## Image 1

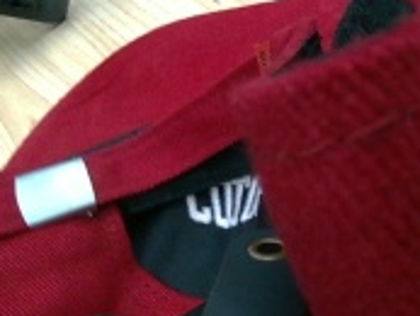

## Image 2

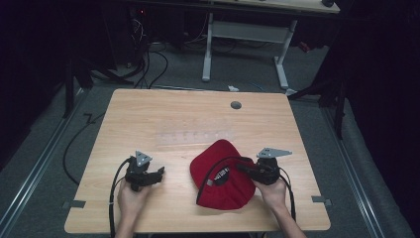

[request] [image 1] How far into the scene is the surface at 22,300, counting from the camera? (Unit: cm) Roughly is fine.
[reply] 18 cm
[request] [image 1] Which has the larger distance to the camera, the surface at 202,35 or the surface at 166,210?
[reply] the surface at 202,35
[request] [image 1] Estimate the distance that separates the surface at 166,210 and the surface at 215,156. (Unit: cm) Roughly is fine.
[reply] 3 cm
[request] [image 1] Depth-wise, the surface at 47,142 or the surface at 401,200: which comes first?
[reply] the surface at 401,200
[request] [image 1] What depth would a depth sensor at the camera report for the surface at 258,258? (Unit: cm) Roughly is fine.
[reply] 8 cm
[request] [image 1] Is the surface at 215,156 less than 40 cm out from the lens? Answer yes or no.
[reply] yes
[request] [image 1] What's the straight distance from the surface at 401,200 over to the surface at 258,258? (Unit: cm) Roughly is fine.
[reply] 4 cm
